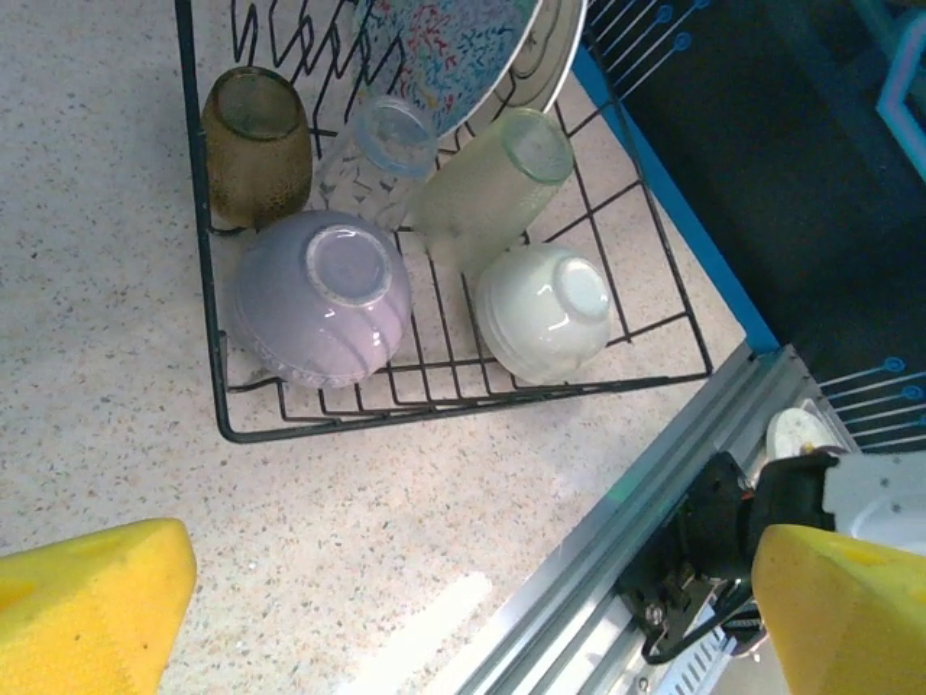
- The white bowl near 544,306 width? Use a full sentence.
- To fit around the white bowl near 544,306, the fingers should spread 0.097 meters.
- Depth check: which is nearer the camera, the lilac bowl near 321,297 or the white bowl near 544,306? Use a full sentence.
- The lilac bowl near 321,297 and the white bowl near 544,306 differ in depth, and the closer of them is the lilac bowl.
